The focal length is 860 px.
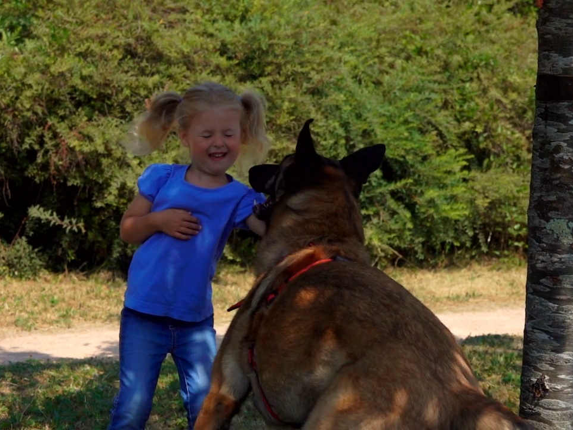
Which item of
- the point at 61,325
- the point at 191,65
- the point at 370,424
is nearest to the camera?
the point at 370,424

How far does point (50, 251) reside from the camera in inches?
466

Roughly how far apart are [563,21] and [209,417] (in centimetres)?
223

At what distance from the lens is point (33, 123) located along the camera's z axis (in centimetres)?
1074

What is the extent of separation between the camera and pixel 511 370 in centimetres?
686

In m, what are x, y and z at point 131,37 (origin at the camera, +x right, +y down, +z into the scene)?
(-2.05, -2.34, 11.28)

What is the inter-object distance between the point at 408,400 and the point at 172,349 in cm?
171

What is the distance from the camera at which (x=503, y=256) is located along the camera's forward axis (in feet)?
46.1

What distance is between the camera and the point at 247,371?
3.39 meters

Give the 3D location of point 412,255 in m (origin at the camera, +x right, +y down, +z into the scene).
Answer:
(1.95, 0.64, 13.35)

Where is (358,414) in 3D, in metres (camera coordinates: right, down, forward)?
(0.23, 0.64, 2.77)

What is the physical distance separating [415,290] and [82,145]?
4.87 m

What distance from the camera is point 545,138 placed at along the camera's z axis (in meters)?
3.74

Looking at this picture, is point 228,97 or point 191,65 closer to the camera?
point 228,97

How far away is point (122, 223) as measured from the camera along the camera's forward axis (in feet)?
13.8

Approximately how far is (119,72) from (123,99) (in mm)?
350

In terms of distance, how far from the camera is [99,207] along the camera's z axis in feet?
37.1

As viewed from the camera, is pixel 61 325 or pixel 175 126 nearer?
pixel 175 126

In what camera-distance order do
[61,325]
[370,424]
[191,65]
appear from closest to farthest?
1. [370,424]
2. [61,325]
3. [191,65]

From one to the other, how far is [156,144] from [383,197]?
7.98 meters

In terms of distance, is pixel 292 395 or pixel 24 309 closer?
pixel 292 395

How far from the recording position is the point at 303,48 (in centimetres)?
1199

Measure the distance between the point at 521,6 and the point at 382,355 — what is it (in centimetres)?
1690
